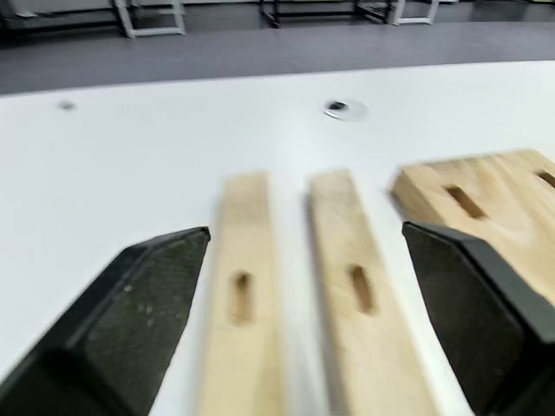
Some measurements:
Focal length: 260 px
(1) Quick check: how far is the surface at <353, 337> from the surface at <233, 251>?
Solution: ~9 centimetres
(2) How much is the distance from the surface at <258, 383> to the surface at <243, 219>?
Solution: ~11 centimetres
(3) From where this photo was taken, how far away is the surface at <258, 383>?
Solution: ~12 centimetres
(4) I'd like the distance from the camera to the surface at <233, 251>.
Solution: ~18 centimetres
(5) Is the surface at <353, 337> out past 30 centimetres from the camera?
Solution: no
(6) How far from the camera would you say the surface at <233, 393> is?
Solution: ~12 centimetres
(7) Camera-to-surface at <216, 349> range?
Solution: ~13 centimetres
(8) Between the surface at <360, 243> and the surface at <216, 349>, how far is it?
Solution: ~11 centimetres
